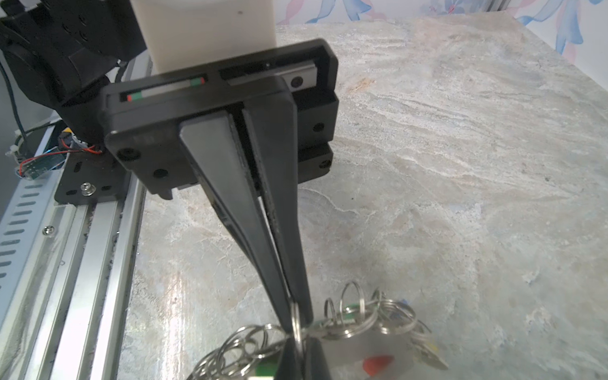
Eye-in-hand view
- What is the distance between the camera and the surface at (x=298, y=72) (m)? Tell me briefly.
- The camera is separated from the surface at (x=298, y=72) by 0.13 m.
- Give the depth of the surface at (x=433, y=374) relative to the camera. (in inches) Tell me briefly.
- The camera is separated from the surface at (x=433, y=374) by 9 in.
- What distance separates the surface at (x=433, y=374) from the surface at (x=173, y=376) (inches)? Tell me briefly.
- The 3D distance between the surface at (x=433, y=374) and the surface at (x=173, y=376) comes to 8 in.
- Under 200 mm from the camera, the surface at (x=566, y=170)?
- nope
